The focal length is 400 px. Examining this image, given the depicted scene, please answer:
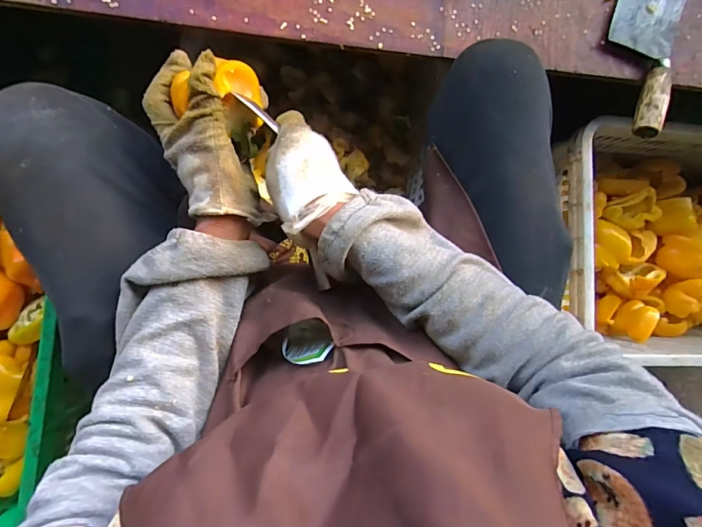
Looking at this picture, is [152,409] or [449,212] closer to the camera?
[152,409]

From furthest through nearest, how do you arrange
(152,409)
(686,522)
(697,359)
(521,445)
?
(697,359) → (152,409) → (521,445) → (686,522)

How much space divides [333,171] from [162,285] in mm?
170

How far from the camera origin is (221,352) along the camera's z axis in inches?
13.98

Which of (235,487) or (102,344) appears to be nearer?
(235,487)

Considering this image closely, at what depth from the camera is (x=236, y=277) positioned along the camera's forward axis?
352 millimetres

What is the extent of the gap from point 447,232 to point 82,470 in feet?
1.173

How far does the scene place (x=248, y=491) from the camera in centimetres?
21.2

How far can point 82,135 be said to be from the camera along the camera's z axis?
344 millimetres

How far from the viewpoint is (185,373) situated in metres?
0.335

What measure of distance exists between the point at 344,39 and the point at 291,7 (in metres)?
0.070

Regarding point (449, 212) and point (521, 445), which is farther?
point (449, 212)

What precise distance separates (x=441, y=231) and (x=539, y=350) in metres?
0.168

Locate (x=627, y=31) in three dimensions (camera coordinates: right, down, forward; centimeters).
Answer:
(35.7, -30.0, 48.2)

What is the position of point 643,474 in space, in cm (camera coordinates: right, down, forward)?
(14.2, 10.1, 19.5)

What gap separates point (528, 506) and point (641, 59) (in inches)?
22.74

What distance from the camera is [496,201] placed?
407mm

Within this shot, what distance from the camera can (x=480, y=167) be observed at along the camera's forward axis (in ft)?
1.320

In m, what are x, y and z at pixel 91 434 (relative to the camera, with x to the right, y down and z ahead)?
(-0.188, 0.123, 0.309)

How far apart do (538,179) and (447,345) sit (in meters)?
0.205

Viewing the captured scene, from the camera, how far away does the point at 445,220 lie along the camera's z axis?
421mm

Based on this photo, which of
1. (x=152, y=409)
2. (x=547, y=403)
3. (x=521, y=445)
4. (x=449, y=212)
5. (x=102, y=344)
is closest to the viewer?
(x=521, y=445)

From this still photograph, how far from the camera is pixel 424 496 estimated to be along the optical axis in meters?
0.176
